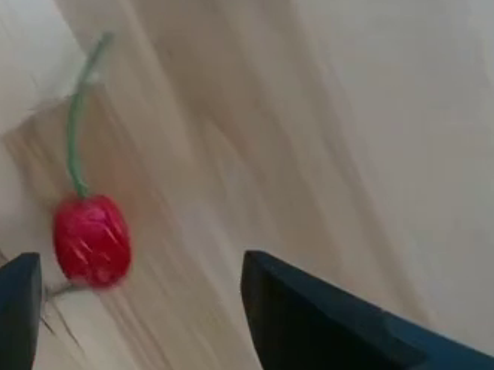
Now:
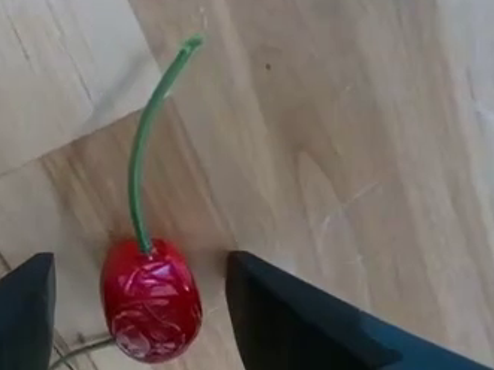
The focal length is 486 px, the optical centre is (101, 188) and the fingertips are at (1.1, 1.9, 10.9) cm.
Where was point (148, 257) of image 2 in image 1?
[85, 204]
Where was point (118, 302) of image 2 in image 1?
[66, 243]
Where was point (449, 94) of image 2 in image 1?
[312, 68]
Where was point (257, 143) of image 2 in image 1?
[169, 115]
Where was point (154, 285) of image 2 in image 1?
[91, 226]
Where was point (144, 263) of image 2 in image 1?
[83, 210]
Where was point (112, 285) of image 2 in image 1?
[60, 231]
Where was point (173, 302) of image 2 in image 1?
[107, 237]
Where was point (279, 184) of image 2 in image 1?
[192, 147]
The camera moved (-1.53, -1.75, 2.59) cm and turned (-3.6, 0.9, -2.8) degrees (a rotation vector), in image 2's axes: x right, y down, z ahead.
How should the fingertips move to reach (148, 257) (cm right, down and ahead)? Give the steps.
In image 1: (85, 204)
Lens distortion: small
With the camera's turn undone = (85, 204) rotated by (3.6, -0.9, 2.8) degrees = (77, 172)
Parallax in y = 172 − 257 = -85 px
Pixels from centre = 172 − 188 = -16 px
Depth = (focal length × move down − pixels from centre × move ahead) ÷ parallax = (486 × (-1.75) − (-16) × 2.59) ÷ (-85) = (-850.5 − (-41.44)) ÷ (-85) = -809.06 ÷ (-85) = 9.5 cm
Right of the camera = (x − centre x) × depth ÷ focal length = (148 − 101) × 9.5 ÷ 486 = 0.9 cm
Down from the camera = (y − centre y) × depth ÷ focal length = (257 − 188) × 9.5 ÷ 486 = 1.3 cm
Offset = (right, down, depth) − fingertips = (0.9, 1.3, 9.5) − (1.1, 1.9, 10.9) = (-0.2, -0.6, -1.4) cm
Between the fingers? yes
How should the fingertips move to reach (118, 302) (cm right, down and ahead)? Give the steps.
In image 1: (66, 243)
Lens distortion: small
With the camera's turn undone = (66, 243) rotated by (3.6, -0.9, 2.8) degrees = (57, 210)
Parallax in y = 210 − 302 = -92 px
Pixels from centre = 210 − 188 = 22 px
Depth = (focal length × move down − pixels from centre × move ahead) ÷ parallax = (486 × (-1.75) − 22 × 2.59) ÷ (-92) = (-850.5 − 56.98) ÷ (-92) = -907.48 ÷ (-92) = 9.9 cm
Right of the camera = (x − centre x) × depth ÷ focal length = (118 − 101) × 9.9 ÷ 486 = 0.3 cm
Down from the camera = (y − centre y) × depth ÷ focal length = (302 − 188) × 9.9 ÷ 486 = 2.3 cm
Offset = (right, down, depth) − fingertips = (0.3, 2.3, 9.9) − (1.1, 1.9, 10.9) = (-0.8, 0.4, -1.0) cm
Between the fingers? yes
